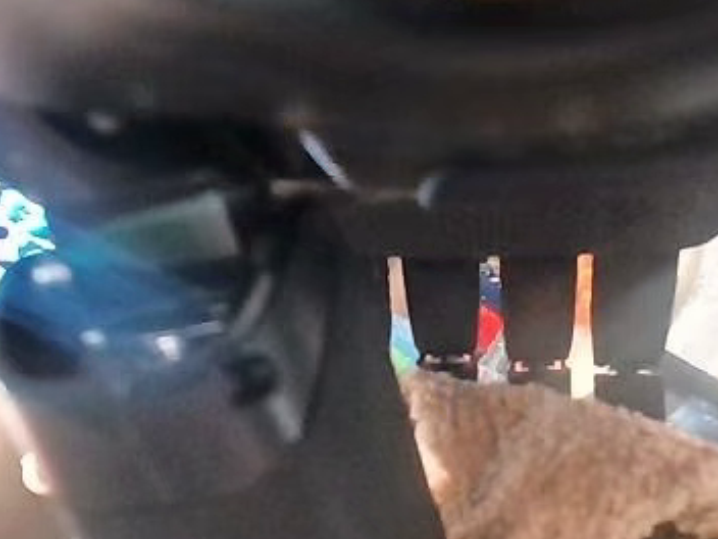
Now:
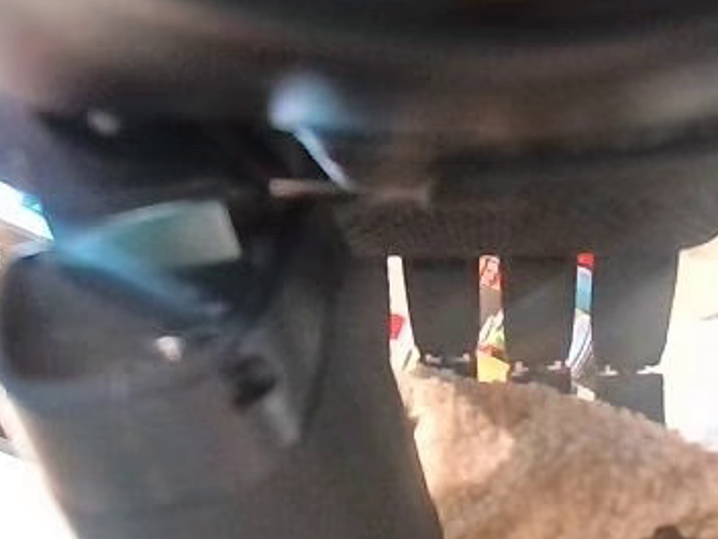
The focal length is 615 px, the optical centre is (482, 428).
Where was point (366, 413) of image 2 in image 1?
on the gripper
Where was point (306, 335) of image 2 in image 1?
on the gripper
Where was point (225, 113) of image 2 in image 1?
on the gripper
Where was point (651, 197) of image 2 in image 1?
on the gripper
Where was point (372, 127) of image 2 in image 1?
on the gripper
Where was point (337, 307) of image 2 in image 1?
on the gripper
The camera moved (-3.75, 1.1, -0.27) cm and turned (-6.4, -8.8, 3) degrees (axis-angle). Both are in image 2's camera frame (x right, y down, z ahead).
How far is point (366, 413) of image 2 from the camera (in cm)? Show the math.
Match in image 1: it moves with the camera, so can't triangulate
Estimated depth ≈ 6.1 cm
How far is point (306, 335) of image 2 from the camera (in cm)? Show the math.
Match in image 1: it moves with the camera, so can't triangulate
Estimated depth ≈ 5.3 cm
